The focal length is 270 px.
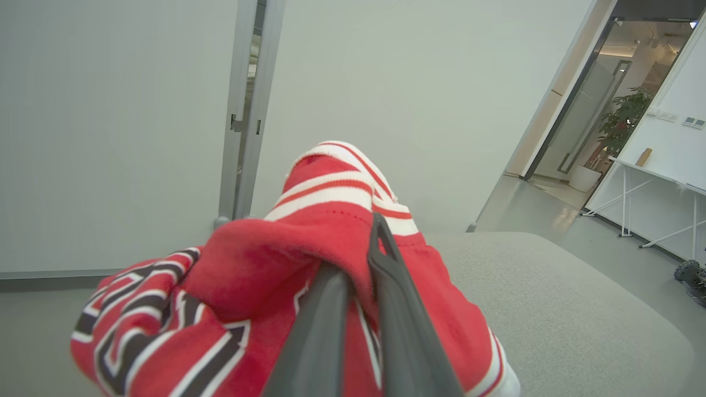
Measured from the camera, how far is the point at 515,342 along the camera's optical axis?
39.8 cm

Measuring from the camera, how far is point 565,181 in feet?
13.418

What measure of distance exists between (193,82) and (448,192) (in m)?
0.860

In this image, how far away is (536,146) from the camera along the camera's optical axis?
3628mm

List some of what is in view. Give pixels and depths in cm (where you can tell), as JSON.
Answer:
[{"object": "clothing", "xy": [248, 275]}, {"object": "seat", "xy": [551, 309], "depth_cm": 50.7}]

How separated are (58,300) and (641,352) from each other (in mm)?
1225

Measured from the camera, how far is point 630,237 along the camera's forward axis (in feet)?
9.172

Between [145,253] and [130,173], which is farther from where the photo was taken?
[145,253]

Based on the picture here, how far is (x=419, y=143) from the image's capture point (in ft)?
2.773

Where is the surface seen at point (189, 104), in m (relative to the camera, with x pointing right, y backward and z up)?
(-0.339, -0.554, 0.193)

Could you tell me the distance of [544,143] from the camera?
359.6cm

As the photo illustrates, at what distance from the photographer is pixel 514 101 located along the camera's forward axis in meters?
0.923

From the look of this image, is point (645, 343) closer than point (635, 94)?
Yes

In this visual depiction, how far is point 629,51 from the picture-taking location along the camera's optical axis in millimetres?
3265

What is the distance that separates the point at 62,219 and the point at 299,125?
55.0cm

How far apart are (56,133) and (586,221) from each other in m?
3.970

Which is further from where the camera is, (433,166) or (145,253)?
(433,166)

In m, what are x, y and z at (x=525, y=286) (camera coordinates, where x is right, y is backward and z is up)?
(0.354, -0.550, -0.184)
